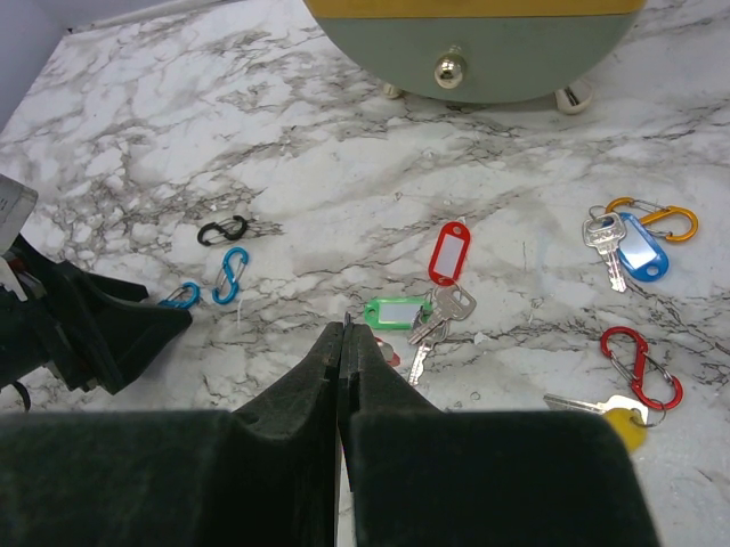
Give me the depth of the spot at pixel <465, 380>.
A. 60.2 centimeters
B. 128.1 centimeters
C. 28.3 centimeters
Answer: C
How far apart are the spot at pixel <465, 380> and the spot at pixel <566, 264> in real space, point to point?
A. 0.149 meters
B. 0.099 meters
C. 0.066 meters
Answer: B
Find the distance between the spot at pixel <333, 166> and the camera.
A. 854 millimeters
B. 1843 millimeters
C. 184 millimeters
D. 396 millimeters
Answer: D
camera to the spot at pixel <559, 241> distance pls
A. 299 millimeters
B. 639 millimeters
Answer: A
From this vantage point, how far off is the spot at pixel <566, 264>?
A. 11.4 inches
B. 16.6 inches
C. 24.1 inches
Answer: A
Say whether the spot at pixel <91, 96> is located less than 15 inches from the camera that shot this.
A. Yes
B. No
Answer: B
